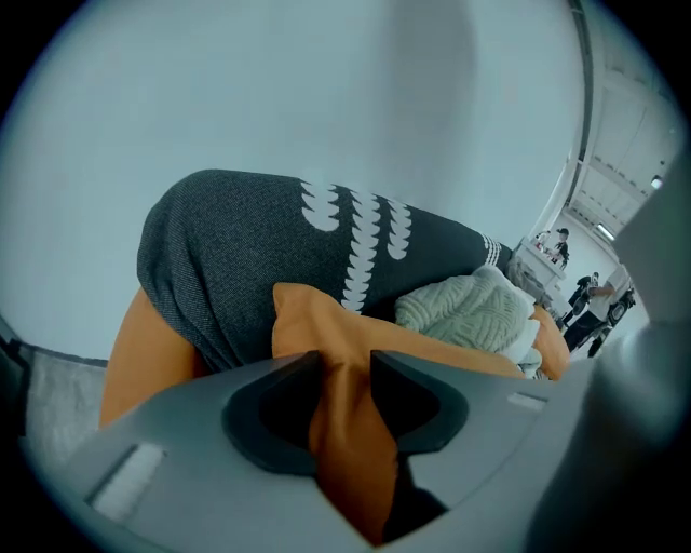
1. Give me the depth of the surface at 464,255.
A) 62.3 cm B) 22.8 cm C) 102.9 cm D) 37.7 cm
D
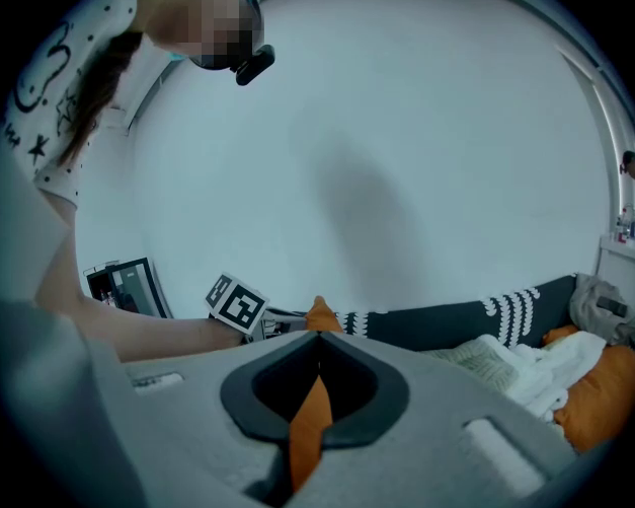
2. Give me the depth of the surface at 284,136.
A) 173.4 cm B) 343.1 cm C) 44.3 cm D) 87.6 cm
C
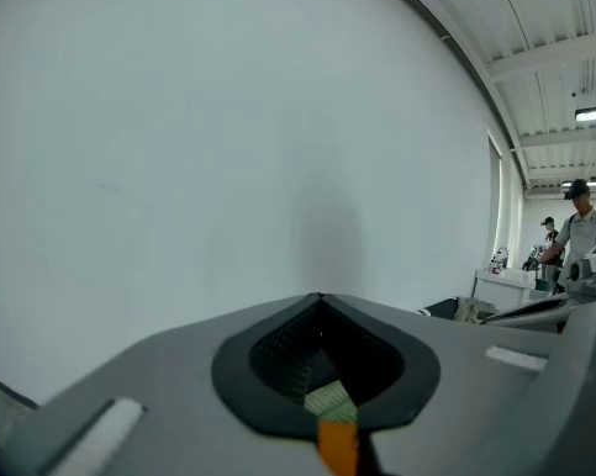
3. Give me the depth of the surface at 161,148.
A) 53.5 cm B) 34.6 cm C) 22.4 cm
B
